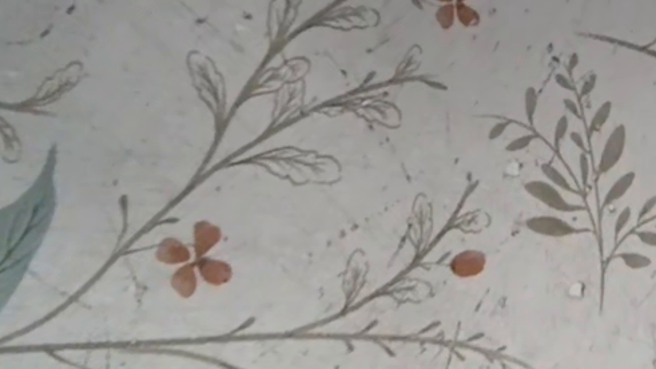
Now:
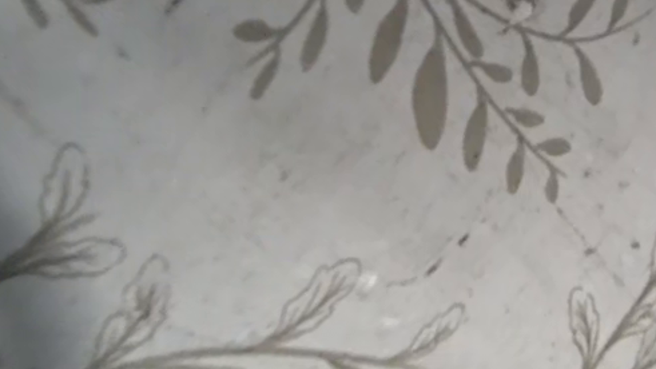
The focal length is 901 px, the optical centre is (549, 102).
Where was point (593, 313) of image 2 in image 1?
[216, 74]
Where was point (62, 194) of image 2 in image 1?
out of view
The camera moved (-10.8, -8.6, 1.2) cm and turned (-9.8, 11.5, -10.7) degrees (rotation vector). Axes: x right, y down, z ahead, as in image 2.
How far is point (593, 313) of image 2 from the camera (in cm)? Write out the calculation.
Same point in image 1: (216, 74)
Lens distortion: small, but non-square pixels can throw off triangulation
Estimated depth ≈ 15.4 cm
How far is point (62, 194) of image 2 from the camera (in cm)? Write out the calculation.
Same point in image 1: out of view, so can't triangulate
Estimated depth ≈ 10.9 cm
